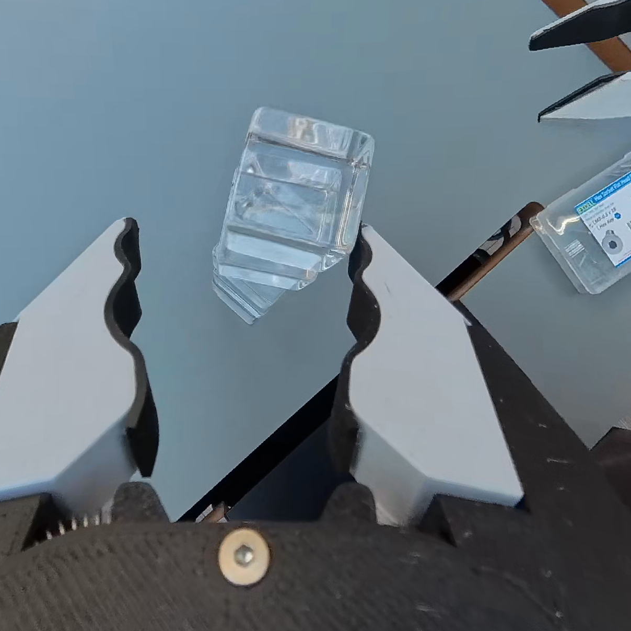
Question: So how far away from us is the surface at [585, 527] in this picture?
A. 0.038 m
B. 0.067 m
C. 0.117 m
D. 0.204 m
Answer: B.

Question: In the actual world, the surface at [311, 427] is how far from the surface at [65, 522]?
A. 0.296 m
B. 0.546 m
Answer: A.

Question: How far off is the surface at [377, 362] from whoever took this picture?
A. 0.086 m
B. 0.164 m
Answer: A.

